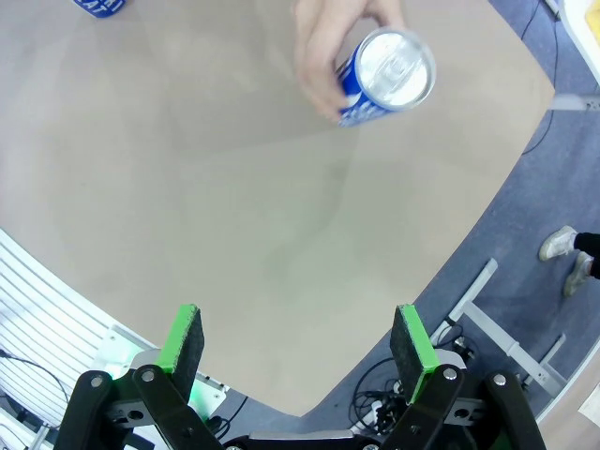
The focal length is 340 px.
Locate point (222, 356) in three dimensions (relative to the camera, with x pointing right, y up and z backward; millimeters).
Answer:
(-98, -156, -395)

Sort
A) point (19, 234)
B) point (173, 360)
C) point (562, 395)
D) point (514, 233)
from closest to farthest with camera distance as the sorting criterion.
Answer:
point (173, 360), point (19, 234), point (562, 395), point (514, 233)

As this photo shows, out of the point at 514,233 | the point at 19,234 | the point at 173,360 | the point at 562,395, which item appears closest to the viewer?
the point at 173,360

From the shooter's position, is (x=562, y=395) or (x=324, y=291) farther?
(x=562, y=395)

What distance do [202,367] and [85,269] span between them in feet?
0.624

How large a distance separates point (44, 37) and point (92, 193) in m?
0.205

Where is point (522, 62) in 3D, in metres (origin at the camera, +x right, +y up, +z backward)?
(0.298, 0.228, -0.345)

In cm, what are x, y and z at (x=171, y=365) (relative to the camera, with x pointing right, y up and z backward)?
(-4.1, -4.2, -9.5)

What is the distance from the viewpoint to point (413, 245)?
38.8 centimetres

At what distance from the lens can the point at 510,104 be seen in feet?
1.175

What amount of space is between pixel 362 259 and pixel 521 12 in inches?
66.92

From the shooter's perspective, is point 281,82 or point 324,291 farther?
point 324,291

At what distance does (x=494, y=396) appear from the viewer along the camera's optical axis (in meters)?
0.079

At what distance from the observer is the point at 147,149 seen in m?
0.319

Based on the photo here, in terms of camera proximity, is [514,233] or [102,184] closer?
[102,184]

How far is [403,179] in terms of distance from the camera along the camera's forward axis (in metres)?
0.365

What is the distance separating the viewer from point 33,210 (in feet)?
1.028

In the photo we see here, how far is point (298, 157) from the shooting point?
344 millimetres

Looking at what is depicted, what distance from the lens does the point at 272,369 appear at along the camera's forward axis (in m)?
0.409

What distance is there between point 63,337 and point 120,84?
0.472 m

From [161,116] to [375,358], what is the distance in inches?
59.38

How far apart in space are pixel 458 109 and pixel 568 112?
5.463 ft

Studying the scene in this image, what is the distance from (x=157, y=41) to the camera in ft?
0.950
